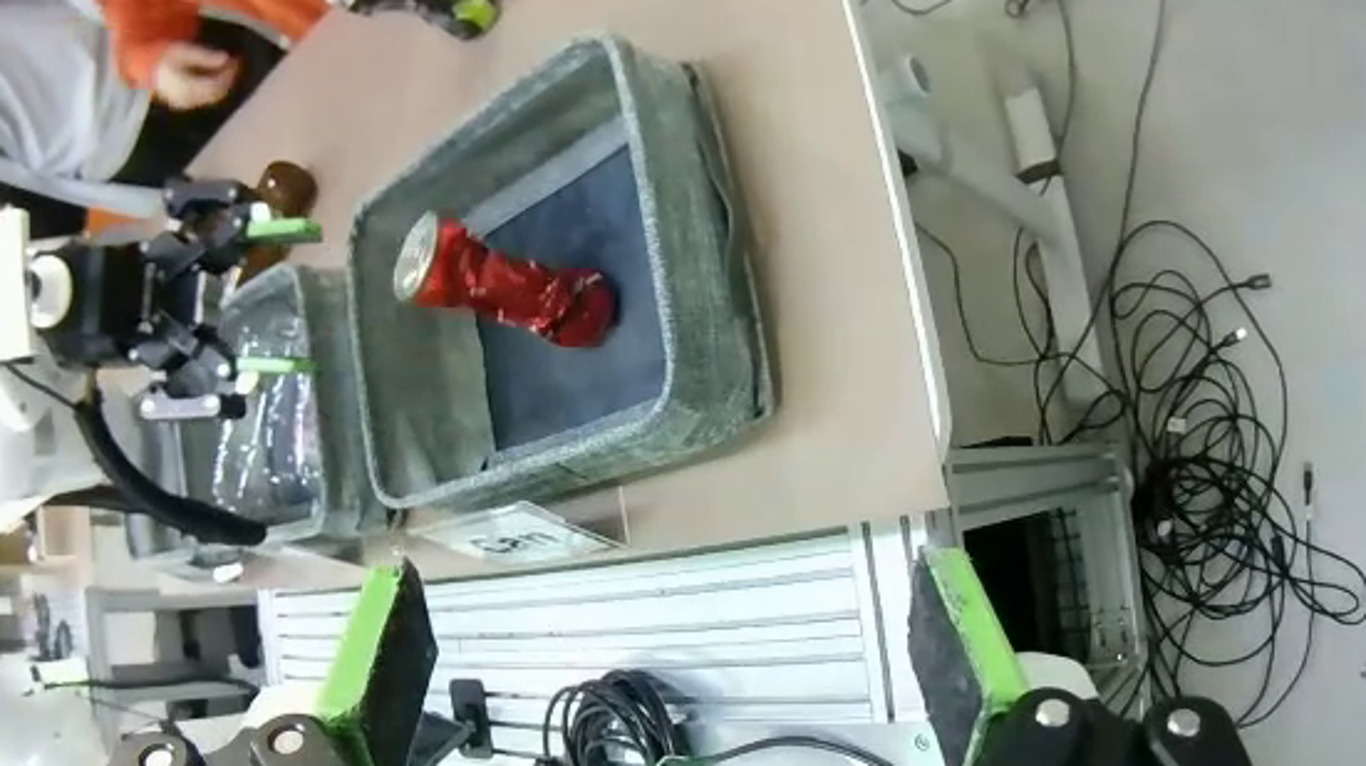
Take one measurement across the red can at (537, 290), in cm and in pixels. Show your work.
True size ≈ 13.8 cm
Edges: (399, 251), (616, 313)
Apparent size = √((616 − 399)² + (313 − 251)²) = 226 px
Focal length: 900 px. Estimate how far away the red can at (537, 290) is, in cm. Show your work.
Depth = focal length × true size / apparent size = 900 × 13.8 / 226 = 55.0 cm
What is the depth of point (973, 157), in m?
1.155
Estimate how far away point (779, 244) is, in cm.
48.2
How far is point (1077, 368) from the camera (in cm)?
127.4
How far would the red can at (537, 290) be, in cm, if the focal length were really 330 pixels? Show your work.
Depth = focal length × true size / apparent size = 330 × 13.8 / 226 = 20.2 cm
